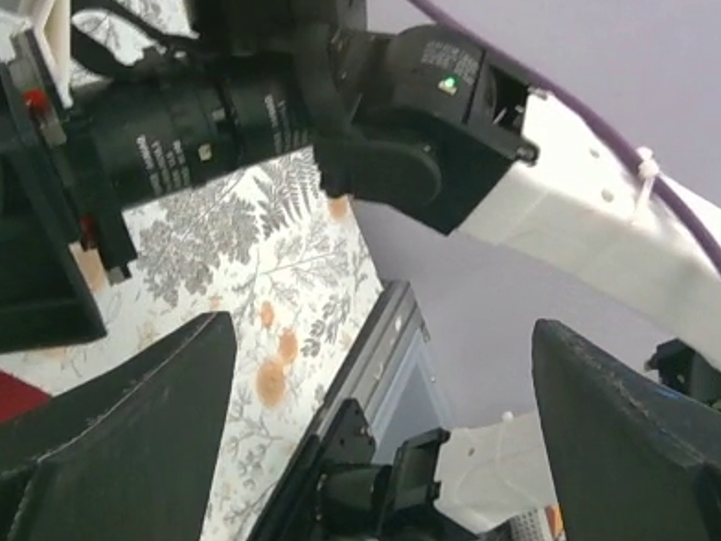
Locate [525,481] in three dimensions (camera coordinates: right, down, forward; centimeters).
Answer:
(11.5, 14.6, 50.3)

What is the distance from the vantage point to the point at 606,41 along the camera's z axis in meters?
0.620

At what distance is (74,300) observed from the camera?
0.296 m

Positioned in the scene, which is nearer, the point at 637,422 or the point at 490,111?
the point at 637,422

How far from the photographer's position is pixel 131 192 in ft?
0.990

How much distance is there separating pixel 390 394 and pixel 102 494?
2.359 ft

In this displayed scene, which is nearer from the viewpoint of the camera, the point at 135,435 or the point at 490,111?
the point at 135,435

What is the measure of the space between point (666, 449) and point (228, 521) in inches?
19.67

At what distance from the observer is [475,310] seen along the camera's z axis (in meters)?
0.848

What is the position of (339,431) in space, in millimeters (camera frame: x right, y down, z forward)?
(-19, 148, 671)

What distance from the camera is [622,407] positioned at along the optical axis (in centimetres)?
9.3

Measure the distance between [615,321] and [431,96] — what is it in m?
0.574

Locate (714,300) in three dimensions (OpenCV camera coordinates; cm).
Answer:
(16.4, 1.4, 32.8)

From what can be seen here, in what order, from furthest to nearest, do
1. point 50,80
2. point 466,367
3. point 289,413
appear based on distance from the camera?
point 466,367
point 289,413
point 50,80

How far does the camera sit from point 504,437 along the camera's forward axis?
0.517m

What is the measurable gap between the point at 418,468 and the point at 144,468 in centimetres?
49.6

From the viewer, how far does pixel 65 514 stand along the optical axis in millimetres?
76

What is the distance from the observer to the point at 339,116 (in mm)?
291

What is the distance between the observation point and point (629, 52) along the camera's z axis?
0.618 meters

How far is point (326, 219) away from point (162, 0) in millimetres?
261

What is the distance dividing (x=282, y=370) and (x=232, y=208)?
14.4cm

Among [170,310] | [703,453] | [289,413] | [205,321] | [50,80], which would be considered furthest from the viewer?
[289,413]
